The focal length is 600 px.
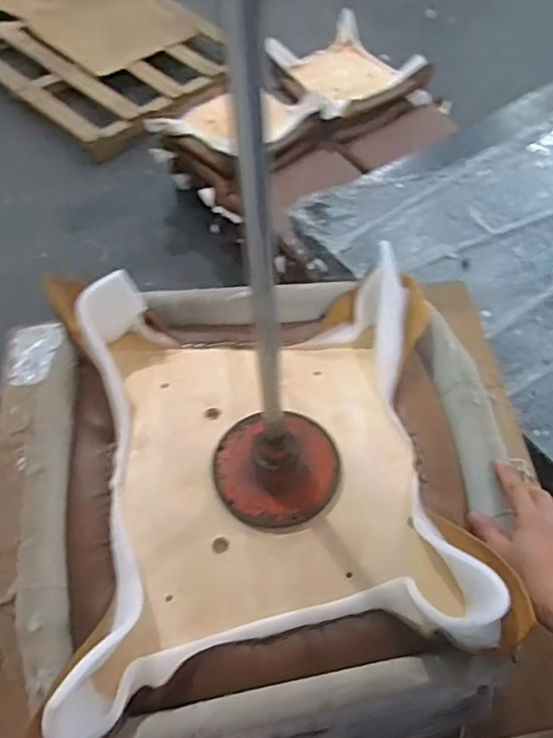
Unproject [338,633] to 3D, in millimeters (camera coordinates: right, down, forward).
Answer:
(64, 272, 581)

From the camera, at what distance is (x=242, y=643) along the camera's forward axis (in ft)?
1.901

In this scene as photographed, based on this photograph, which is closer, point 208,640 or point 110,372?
point 208,640

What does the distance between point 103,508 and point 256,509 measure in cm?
17.4

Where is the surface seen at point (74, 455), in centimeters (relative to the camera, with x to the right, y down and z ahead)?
(-23.0, 10.4, 72.3)

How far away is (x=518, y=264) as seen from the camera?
1.363 m

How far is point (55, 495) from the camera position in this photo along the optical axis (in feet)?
2.227

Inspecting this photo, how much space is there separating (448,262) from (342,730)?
106.0 cm

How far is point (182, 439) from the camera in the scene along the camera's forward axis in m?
0.724

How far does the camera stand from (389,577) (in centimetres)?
61.6

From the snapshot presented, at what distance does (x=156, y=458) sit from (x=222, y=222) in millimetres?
1847

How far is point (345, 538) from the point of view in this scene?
2.115ft

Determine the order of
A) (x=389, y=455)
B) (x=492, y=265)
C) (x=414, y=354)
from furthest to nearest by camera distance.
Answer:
1. (x=492, y=265)
2. (x=414, y=354)
3. (x=389, y=455)

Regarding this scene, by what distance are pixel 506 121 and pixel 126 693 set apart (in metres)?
1.836

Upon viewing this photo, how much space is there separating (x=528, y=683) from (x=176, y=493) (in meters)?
0.437

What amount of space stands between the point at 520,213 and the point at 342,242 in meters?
0.453

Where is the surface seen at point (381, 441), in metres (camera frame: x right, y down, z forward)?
(0.127, 0.089, 0.710)

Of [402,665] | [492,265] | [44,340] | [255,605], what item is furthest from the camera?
[492,265]

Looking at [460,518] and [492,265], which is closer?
[460,518]

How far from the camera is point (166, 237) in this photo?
245.2cm

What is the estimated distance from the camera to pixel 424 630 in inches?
21.70

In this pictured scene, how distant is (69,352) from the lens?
2.542 feet

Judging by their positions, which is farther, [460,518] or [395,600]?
[460,518]
